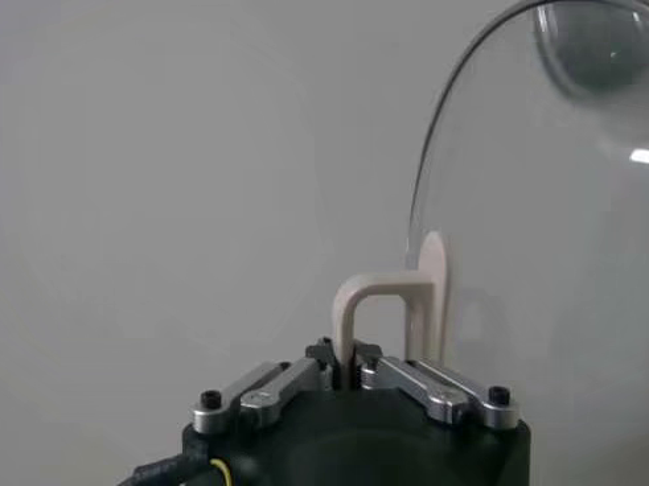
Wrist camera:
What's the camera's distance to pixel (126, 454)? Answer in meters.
0.727 m
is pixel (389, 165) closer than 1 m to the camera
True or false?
True
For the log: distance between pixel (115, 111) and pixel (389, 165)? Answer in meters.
0.393 m
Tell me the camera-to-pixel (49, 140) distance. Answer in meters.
0.630 m
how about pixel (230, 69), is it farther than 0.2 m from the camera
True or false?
True
